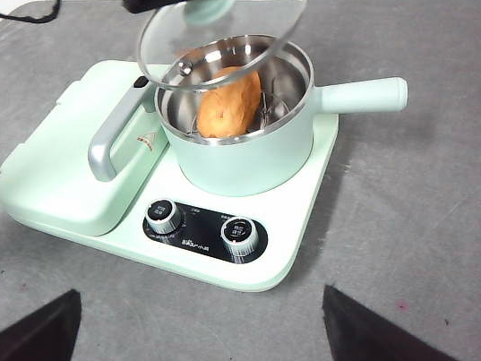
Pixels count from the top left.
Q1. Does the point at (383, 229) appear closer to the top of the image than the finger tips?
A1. Yes.

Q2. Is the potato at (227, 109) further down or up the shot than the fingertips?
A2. The potato at (227, 109) is further up in the shot.

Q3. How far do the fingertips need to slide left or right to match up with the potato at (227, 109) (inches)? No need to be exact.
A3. Probably 1 inch right.

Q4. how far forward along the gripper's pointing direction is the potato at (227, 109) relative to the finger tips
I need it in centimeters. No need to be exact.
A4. That'd be 29 centimeters.

